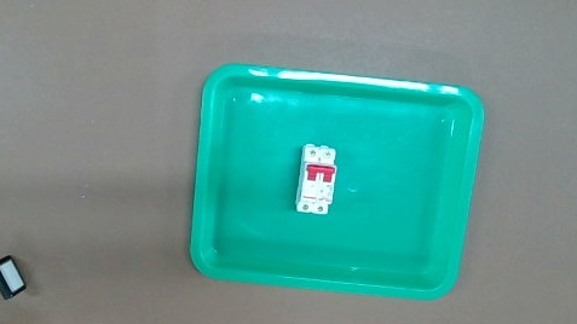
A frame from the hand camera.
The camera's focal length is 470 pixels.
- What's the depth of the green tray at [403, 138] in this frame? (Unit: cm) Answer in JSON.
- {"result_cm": 57.8}
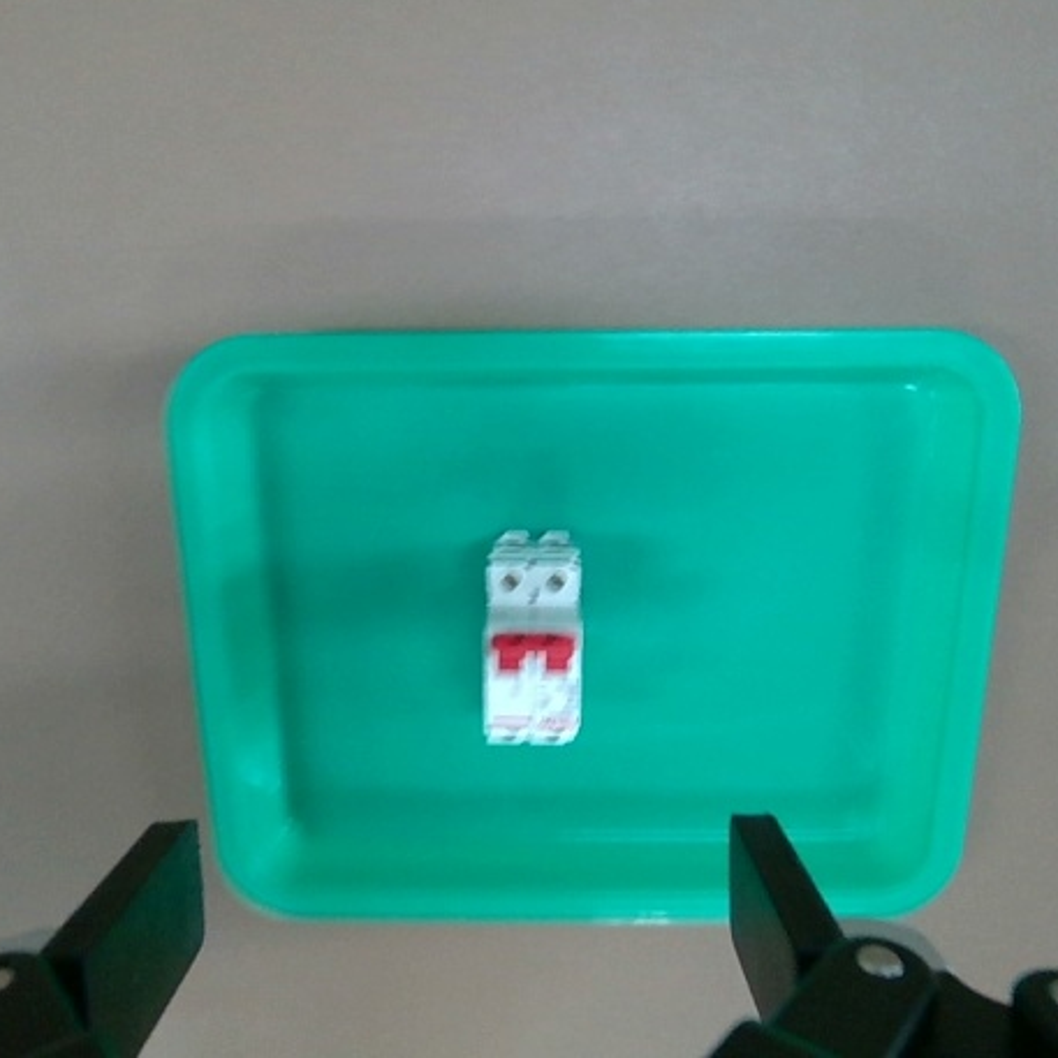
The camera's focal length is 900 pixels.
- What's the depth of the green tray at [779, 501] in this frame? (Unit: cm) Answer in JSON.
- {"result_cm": 38.2}
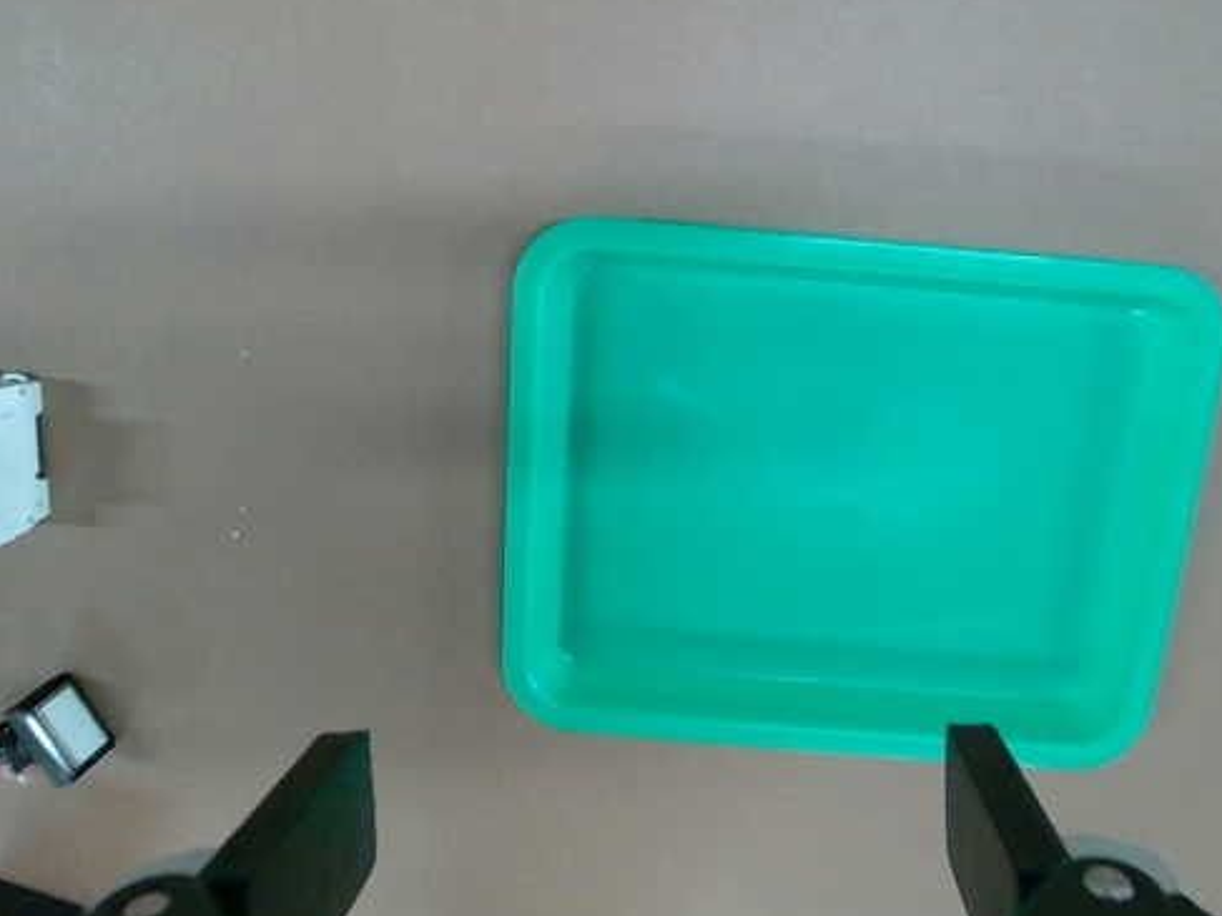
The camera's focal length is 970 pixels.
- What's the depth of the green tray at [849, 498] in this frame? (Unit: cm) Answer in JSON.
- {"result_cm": 49.5}
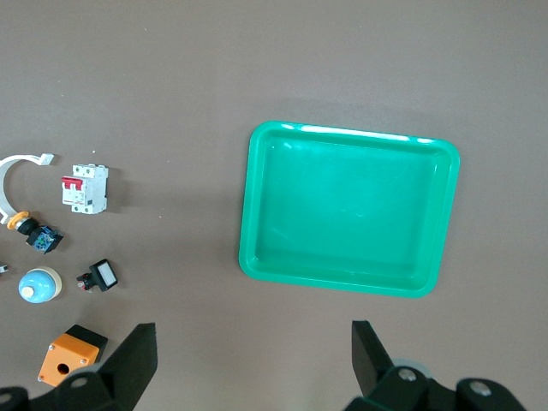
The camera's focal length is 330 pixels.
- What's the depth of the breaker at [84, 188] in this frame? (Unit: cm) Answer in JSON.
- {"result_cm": 51.0}
